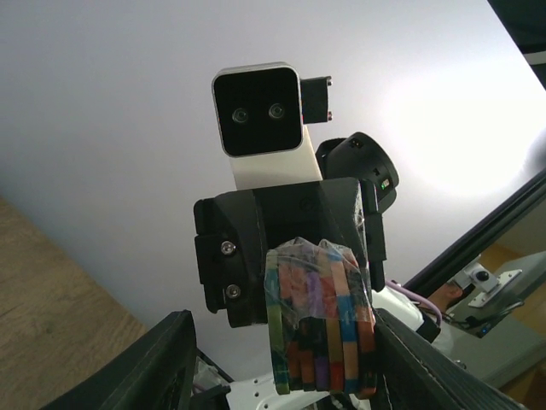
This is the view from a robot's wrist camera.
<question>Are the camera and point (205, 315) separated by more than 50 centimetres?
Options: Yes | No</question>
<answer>Yes</answer>
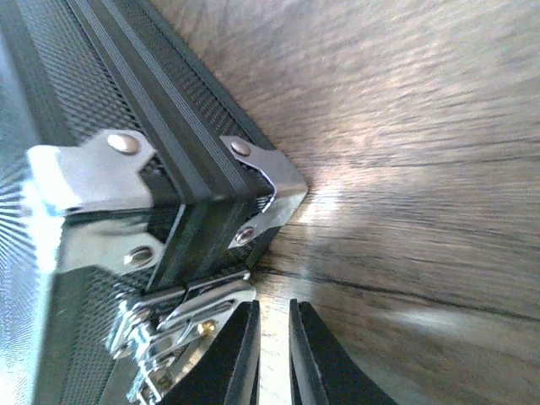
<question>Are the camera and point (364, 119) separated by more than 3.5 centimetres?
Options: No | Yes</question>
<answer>Yes</answer>
